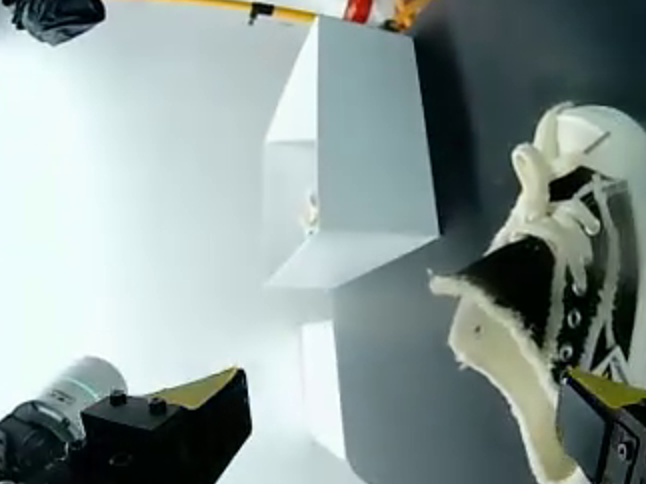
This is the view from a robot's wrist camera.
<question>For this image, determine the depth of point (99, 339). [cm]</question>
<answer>145.6 centimeters from the camera.</answer>
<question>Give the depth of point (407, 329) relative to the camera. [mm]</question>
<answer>Its depth is about 530 millimeters.</answer>
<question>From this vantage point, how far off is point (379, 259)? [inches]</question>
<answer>22.2 inches.</answer>
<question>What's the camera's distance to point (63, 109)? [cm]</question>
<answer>Depth: 154.9 centimeters.</answer>
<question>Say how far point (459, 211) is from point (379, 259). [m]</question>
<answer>It comes to 0.163 meters.</answer>
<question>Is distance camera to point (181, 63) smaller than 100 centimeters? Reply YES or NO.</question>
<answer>NO</answer>
